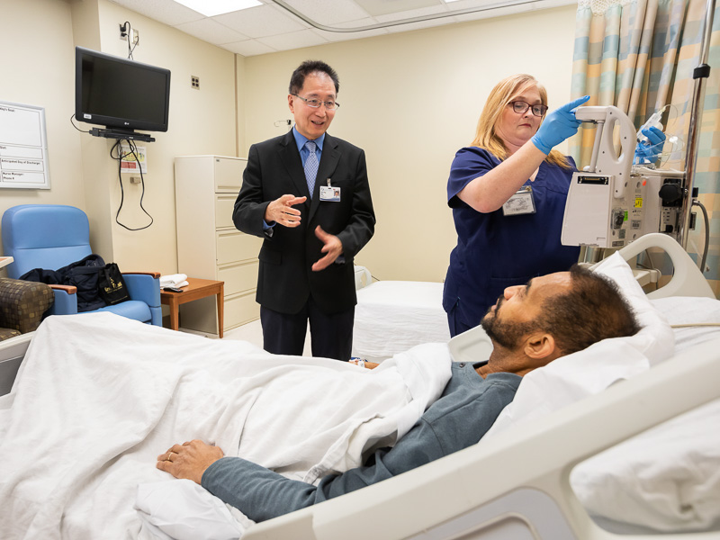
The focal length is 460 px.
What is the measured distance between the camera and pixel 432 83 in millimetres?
4145

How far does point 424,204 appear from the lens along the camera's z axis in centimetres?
433

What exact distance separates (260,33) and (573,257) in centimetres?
373

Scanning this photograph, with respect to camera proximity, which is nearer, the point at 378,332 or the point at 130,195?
the point at 378,332

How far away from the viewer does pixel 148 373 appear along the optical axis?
133cm

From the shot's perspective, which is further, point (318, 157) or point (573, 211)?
point (318, 157)

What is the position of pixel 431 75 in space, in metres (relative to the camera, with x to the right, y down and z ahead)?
(0.64, -1.76, 4.14)

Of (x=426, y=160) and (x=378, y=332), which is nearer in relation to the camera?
(x=378, y=332)

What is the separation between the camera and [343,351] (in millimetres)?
2170

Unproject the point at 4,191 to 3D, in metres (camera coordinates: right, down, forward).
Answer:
(-2.48, -0.55, 3.21)

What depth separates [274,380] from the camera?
1301 mm

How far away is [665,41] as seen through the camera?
294 centimetres

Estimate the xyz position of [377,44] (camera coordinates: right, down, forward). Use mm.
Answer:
(165, -2117, 4316)

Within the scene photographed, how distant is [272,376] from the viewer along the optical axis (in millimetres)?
1308

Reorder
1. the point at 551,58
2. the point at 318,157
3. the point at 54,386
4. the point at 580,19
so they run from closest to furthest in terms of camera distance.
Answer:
the point at 54,386 < the point at 318,157 < the point at 580,19 < the point at 551,58

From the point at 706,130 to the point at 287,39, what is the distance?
11.4 feet

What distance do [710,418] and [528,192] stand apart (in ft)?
3.55

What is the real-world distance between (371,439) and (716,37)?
292cm

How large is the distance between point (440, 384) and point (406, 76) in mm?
3800

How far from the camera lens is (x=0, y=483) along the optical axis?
984mm

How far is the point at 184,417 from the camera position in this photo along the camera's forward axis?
3.96 feet

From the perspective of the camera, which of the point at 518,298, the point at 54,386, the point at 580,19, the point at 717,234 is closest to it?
the point at 518,298

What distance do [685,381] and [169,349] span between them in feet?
4.72
